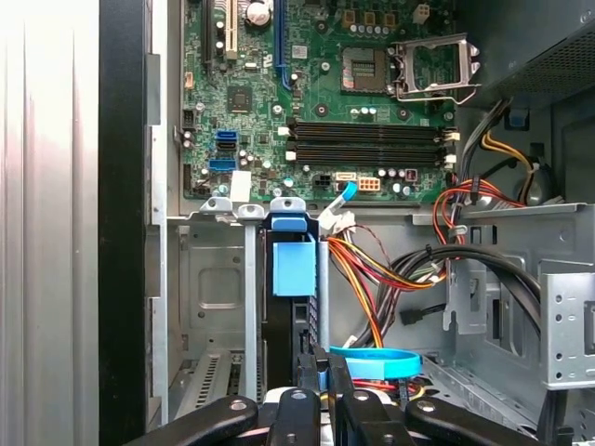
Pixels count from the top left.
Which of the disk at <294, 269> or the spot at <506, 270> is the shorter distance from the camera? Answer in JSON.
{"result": "disk at <294, 269>"}
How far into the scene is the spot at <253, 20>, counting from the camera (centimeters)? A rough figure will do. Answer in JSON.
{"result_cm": 31}
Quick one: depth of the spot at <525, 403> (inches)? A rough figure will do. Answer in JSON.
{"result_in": 10}
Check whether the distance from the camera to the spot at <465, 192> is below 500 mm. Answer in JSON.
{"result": true}
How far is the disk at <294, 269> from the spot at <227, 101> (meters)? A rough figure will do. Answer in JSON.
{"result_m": 0.20}
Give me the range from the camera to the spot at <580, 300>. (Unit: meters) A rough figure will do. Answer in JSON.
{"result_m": 0.19}
